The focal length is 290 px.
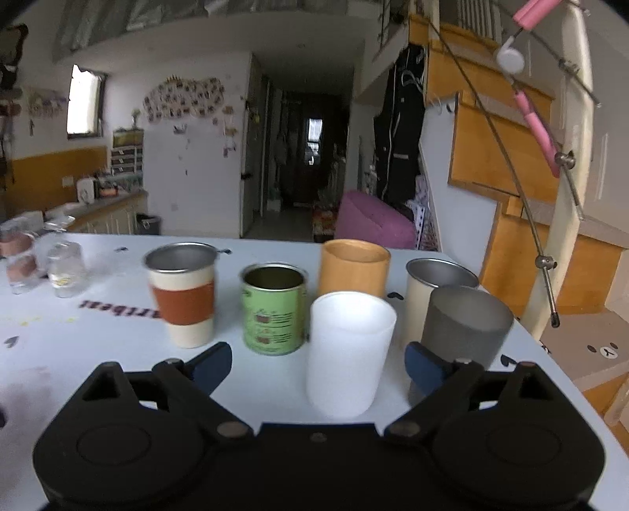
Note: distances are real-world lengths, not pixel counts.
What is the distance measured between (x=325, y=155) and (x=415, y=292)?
429.8cm

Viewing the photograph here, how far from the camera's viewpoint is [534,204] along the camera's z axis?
425 millimetres

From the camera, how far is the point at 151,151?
2409mm

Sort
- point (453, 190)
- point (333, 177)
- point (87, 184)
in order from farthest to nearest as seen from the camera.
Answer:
1. point (333, 177)
2. point (87, 184)
3. point (453, 190)

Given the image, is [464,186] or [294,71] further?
[294,71]

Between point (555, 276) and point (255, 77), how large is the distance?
120.94 inches

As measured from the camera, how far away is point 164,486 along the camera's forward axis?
34 mm

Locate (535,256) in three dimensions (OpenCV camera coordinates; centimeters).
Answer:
(43.6, -3.3, 48.1)

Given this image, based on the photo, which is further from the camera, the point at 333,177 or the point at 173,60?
the point at 333,177

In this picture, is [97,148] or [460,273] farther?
[97,148]

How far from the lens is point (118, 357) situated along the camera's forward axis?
0.839 ft

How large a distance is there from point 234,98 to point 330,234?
1605 mm

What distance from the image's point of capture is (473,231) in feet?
1.841

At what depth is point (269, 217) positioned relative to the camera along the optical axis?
11.999 ft

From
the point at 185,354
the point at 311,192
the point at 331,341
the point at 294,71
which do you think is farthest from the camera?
the point at 311,192

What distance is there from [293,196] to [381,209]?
3554 mm

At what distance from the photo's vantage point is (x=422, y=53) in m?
0.725

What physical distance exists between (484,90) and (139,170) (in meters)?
2.958

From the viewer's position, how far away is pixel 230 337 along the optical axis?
0.323 m

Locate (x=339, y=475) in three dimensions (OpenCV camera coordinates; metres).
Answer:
(0.003, 0.036, 0.043)

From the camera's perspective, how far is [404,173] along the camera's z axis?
94.1cm

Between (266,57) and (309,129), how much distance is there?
1810mm

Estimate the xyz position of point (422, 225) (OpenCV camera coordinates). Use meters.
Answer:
(0.314, -0.149, 0.872)
